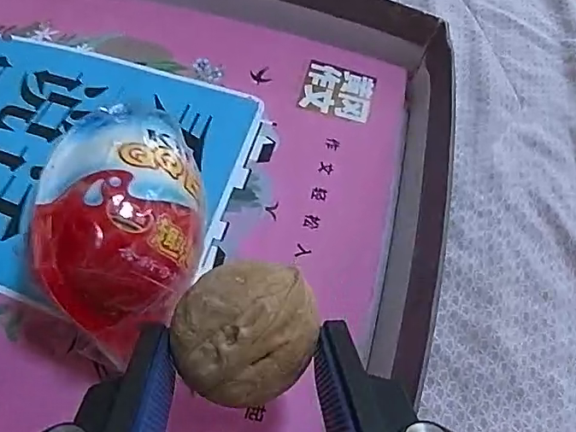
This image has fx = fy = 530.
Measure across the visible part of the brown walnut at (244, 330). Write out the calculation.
True size ≈ 3.3 cm
Edges: (234, 407), (254, 261)
Size in the image = √((254 - 234)² + (407 - 261)²) = 147 px
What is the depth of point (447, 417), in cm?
14.8
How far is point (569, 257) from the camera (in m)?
0.186
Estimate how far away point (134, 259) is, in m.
0.123
